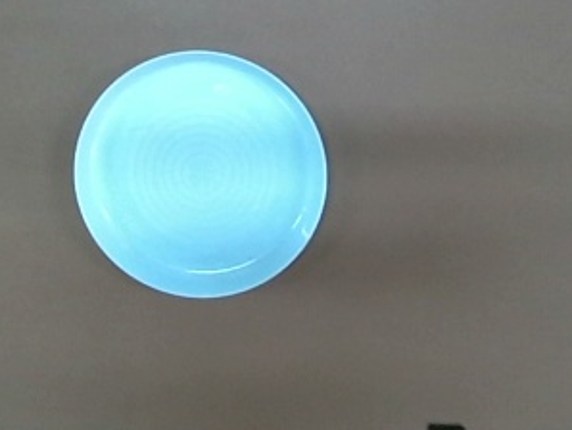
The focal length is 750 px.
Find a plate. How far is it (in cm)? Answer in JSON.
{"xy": [202, 160], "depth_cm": 54.9}
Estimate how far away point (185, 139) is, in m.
0.55
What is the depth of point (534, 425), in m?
0.59
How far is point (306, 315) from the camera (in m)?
0.58
